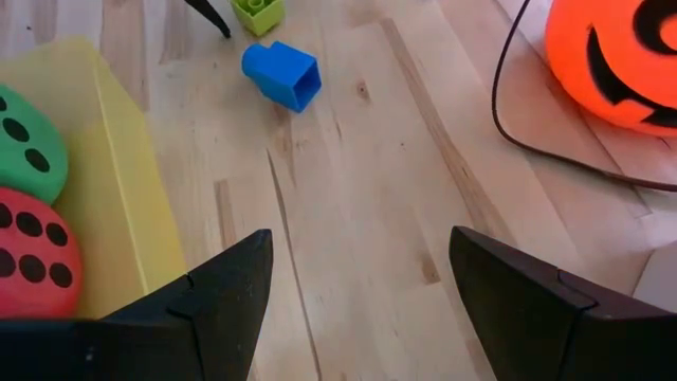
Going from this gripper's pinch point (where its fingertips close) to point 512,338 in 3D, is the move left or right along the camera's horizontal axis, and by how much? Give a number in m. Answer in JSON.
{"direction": "right", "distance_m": 0.032}

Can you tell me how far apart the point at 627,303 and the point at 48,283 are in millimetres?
258

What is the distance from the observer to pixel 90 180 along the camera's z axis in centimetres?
26.0

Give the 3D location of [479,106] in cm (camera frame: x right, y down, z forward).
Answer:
(10.9, -6.3, 26.2)

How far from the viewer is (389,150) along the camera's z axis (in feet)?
0.830

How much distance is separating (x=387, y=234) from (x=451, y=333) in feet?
0.230

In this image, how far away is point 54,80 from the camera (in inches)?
9.60

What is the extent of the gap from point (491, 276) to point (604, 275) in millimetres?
175

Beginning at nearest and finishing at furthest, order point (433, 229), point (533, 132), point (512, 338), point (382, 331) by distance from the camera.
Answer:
point (512, 338), point (382, 331), point (433, 229), point (533, 132)

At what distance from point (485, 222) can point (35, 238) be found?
0.277 meters

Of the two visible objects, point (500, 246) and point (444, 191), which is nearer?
point (500, 246)

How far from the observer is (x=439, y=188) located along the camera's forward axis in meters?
0.239

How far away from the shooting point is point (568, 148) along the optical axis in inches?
9.55

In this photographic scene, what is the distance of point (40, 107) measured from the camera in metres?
0.256

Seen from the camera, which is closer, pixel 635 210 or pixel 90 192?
pixel 635 210

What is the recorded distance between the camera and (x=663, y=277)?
205mm

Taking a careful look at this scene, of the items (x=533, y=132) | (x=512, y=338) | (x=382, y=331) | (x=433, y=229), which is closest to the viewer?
(x=512, y=338)

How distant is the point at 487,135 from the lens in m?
0.252

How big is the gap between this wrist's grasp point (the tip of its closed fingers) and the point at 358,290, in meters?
0.116

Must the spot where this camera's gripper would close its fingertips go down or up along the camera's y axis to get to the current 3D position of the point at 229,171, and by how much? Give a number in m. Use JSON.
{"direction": "up", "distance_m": 0.031}

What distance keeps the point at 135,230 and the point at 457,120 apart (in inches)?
8.78

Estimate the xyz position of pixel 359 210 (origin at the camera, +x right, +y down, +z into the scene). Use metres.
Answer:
(0.016, 0.014, 0.237)

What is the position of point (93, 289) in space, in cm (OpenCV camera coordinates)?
(-16.1, 6.7, 22.7)

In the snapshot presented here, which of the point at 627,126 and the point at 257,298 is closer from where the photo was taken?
the point at 257,298

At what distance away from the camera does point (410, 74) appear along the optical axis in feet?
0.913

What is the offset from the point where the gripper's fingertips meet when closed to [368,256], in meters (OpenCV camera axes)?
(0.010, 0.025, 0.115)

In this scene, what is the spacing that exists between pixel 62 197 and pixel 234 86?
0.154 metres
